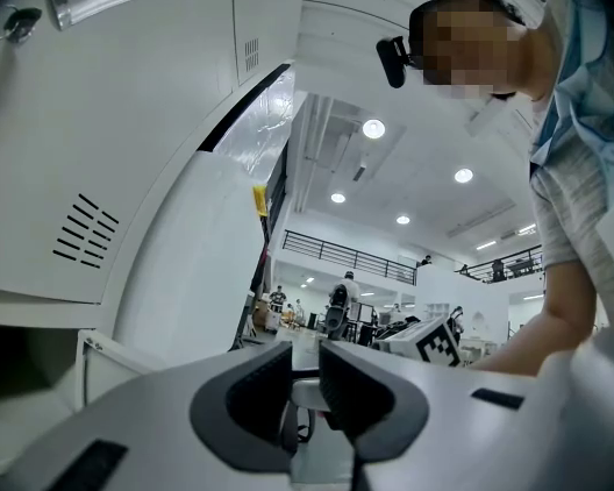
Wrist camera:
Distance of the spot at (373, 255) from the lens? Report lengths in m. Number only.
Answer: 6.51
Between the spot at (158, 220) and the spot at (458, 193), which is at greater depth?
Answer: spot at (458, 193)
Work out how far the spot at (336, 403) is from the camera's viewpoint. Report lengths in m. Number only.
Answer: 0.08
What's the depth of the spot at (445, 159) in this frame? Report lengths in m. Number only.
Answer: 3.54
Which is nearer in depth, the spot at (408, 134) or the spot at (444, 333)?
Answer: spot at (444, 333)
